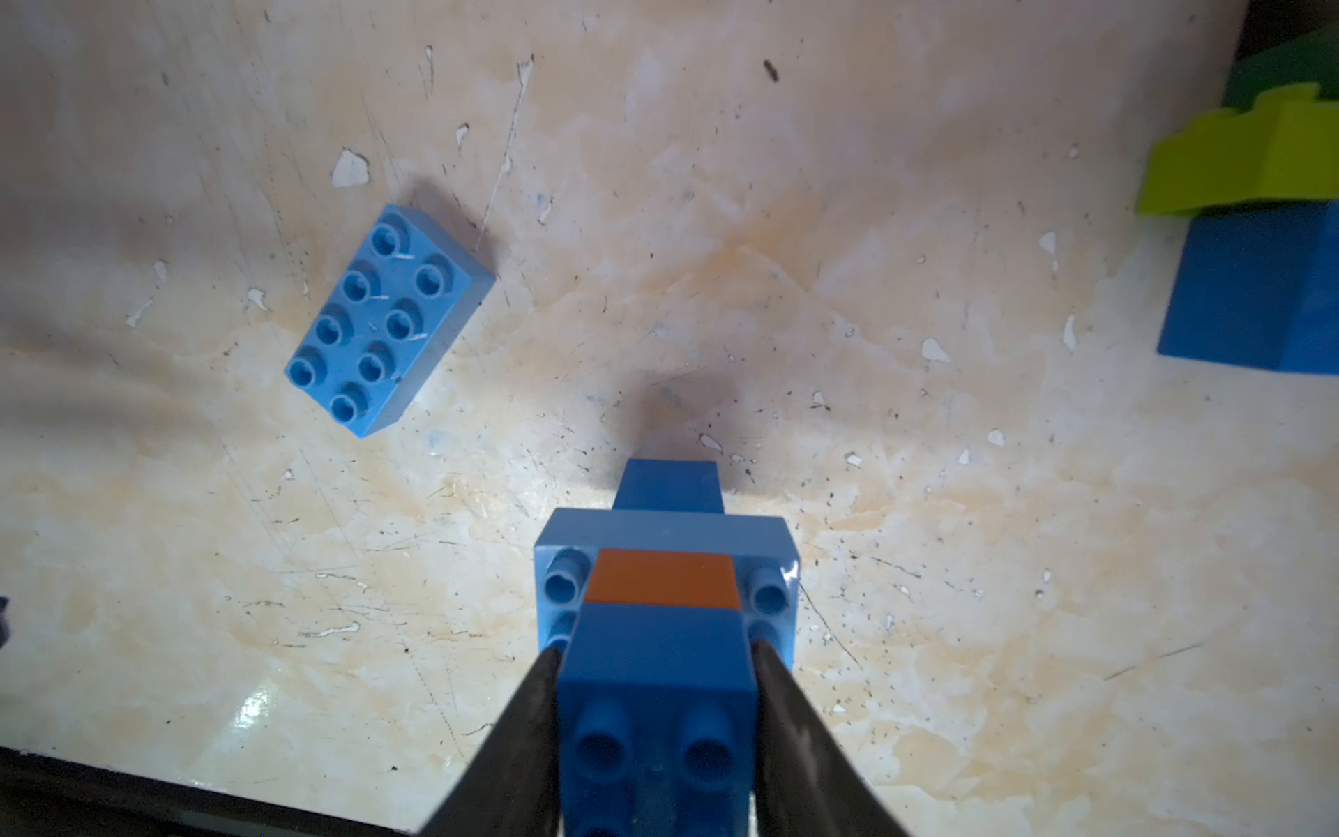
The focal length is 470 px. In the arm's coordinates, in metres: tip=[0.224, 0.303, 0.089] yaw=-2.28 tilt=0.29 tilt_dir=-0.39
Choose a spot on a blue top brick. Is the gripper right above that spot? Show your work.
Blue top brick: at (655, 695)
Where the gripper would land: (656, 670)
Offset right in the picture ~ 0.002 m
Offset up in the picture ~ 0.011 m (measured in the arm's xy plane; from this camera angle, the point appears below the landing spot)
Picture right, in the arm's axes = (cos(yaw), sin(yaw)) = (cos(-2.28), sin(-2.28)) = (-0.651, -0.759)
Picture up, in the arm's axes = (-sin(yaw), cos(yaw)) = (0.759, -0.651)
Move = offset right * picture right + offset up * picture up = 0.002 * (-0.651, -0.759) + 0.011 * (0.759, -0.651) = (0.007, -0.009) m
New position = tip + move = (0.224, 0.303) + (0.007, -0.009) = (0.231, 0.294) m
Distance to move = sqrt(0.007**2 + (-0.009)**2) = 0.011 m
Lined up (within 0.02 m)? 0.011 < 0.02, so yes
